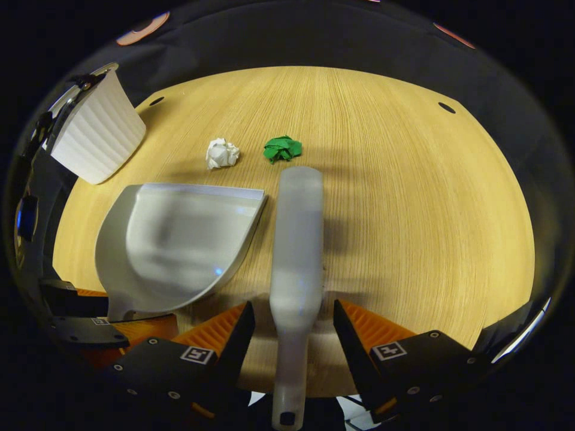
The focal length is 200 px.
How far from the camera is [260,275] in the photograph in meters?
0.165

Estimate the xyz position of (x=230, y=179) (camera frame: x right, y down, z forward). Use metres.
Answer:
(-0.067, -0.048, 0.215)

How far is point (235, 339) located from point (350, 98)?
414 mm

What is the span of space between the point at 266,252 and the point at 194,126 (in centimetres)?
28.7

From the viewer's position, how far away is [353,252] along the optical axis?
0.169 metres

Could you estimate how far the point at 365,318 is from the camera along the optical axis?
104mm

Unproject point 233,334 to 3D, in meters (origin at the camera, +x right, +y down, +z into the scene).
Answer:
(-0.033, 0.081, 0.091)

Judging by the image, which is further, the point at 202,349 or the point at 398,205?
the point at 398,205

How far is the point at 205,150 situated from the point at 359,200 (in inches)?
8.63

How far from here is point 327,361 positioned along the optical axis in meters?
0.124

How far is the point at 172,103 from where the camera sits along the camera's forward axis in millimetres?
352

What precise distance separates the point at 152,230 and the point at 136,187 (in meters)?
0.089

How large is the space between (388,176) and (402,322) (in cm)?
18.3

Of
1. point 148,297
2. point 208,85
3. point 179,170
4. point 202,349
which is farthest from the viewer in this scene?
point 208,85

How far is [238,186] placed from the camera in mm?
209

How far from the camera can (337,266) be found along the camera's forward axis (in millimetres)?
165

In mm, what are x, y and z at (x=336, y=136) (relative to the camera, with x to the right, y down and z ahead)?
(67, -124, 236)

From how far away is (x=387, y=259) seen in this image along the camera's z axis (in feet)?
0.531

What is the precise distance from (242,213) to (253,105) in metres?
0.248

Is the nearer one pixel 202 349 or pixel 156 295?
pixel 202 349

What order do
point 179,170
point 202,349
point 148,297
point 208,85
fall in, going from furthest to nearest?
point 208,85 > point 179,170 > point 148,297 > point 202,349

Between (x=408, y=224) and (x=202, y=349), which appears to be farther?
(x=408, y=224)

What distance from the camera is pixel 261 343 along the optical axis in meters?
0.137
